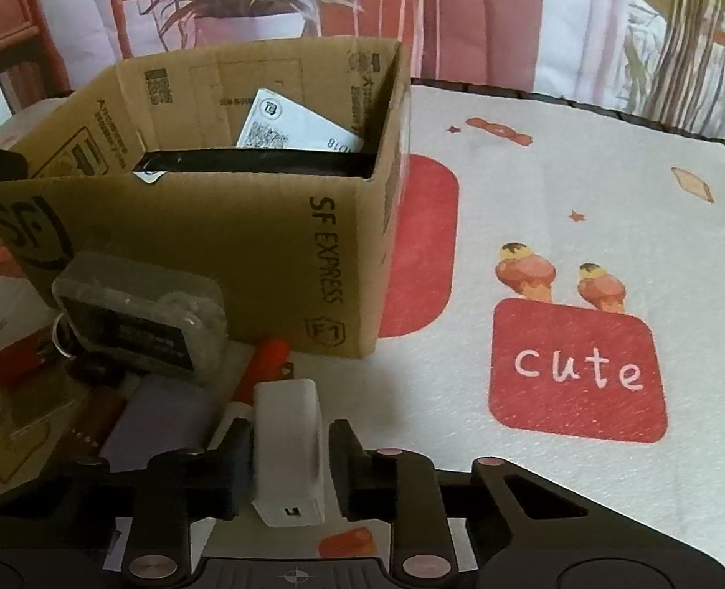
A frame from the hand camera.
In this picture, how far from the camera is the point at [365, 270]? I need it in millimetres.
180 mm from the camera.
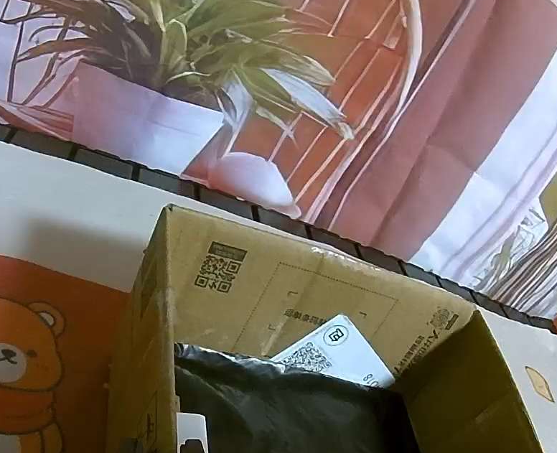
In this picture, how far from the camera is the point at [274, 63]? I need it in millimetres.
460 mm from the camera.
